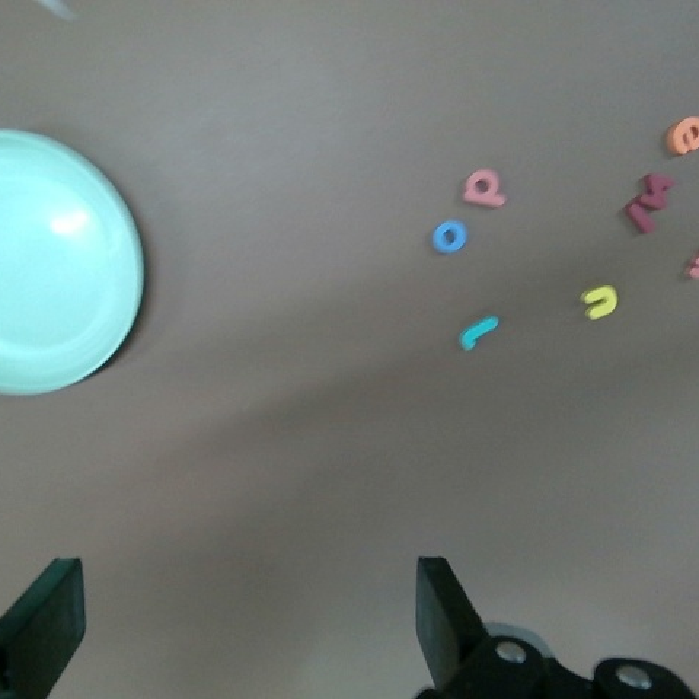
1. How should I move — left/right, up/down — so the gripper aims at the green plate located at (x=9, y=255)? Report lengths in cm.
Needs 21.1 centimeters left and 11.7 centimeters up to point at the green plate.
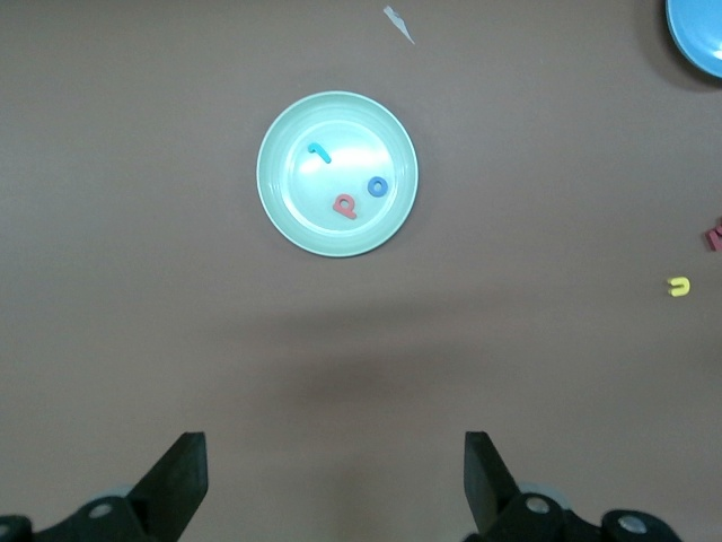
2. How should I move — left/right, up/down — so the gripper aims at the green plate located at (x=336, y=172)? Report lengths in cm.
Needs 2.6 centimeters left and 15.8 centimeters up to point at the green plate.
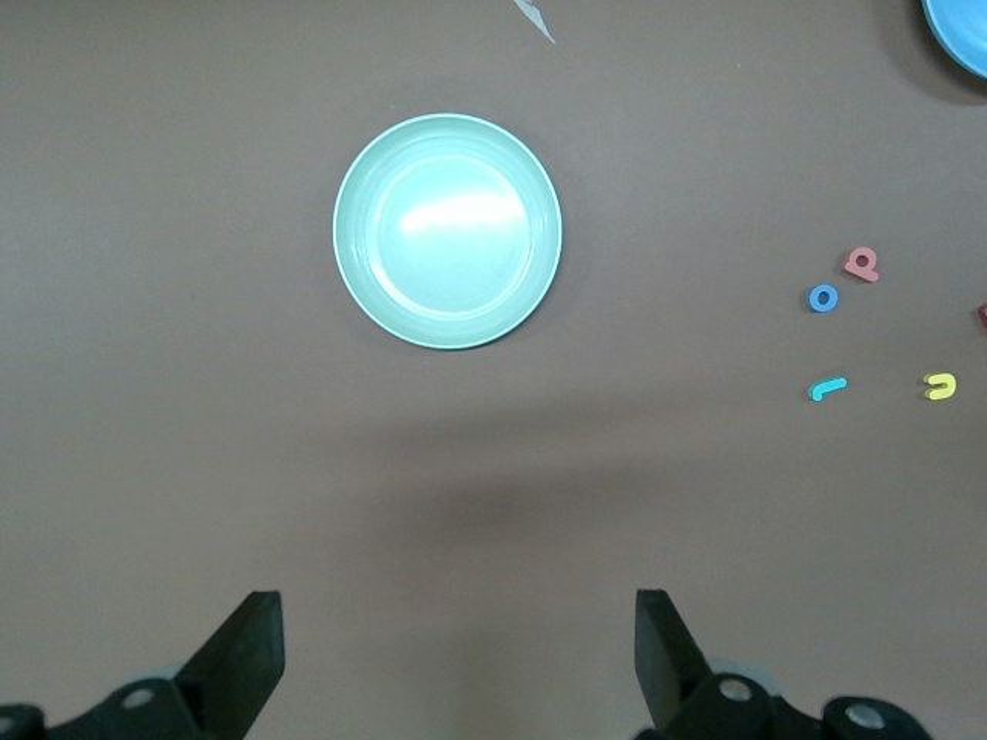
3. How should I move — left/right, up/down — so the gripper aims at the green plate located at (x=448, y=222)? Report lengths in cm.
Needs 3.5 centimeters left and 16.6 centimeters up to point at the green plate located at (x=448, y=222).
